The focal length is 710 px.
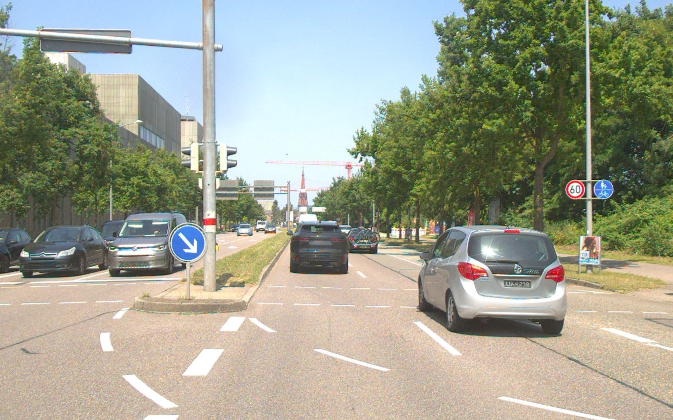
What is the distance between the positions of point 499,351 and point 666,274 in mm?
15467

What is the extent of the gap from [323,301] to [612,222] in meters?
29.1

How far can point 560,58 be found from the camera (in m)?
27.6

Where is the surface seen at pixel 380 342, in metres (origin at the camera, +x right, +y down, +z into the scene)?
(0.57, 1.67, 9.38)

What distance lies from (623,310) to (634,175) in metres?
37.0

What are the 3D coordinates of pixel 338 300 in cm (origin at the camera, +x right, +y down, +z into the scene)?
(5, 177, 1466)

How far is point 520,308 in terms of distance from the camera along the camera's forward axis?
9802 millimetres

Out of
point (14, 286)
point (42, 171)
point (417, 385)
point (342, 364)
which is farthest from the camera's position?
point (42, 171)

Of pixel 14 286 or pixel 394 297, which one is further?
pixel 14 286

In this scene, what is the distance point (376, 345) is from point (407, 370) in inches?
61.7

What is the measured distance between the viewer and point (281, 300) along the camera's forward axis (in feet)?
46.7

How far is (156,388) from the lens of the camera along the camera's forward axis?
6515 mm

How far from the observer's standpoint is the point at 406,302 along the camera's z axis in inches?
573

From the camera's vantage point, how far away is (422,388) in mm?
6712

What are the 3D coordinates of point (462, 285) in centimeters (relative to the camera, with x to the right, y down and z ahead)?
(179, 103, 1012)

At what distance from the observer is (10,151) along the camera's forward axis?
38.2 metres

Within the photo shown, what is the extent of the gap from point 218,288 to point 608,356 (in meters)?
9.53

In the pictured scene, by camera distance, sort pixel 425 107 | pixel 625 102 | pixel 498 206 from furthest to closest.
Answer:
pixel 498 206 > pixel 425 107 > pixel 625 102

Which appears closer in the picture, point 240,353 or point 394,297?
point 240,353

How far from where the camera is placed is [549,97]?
31003 millimetres

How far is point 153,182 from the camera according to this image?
66.8 m

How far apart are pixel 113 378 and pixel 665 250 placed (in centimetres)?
2891

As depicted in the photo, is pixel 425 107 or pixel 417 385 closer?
pixel 417 385
